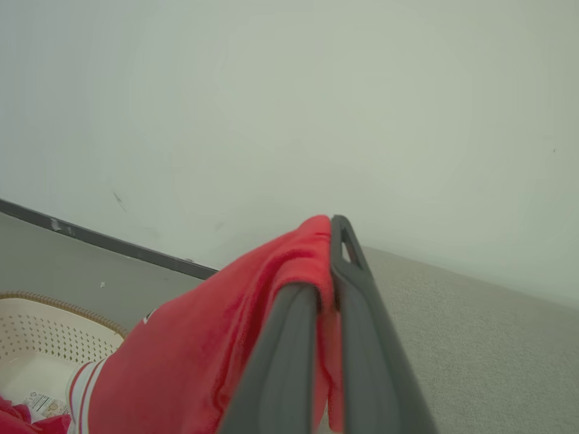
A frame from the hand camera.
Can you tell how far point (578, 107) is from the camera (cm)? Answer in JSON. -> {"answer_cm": 39.2}
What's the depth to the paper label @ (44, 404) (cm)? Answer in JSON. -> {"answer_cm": 49.6}
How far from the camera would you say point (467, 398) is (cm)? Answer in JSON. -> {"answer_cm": 26.9}
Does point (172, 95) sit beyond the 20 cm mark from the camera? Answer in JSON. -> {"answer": true}
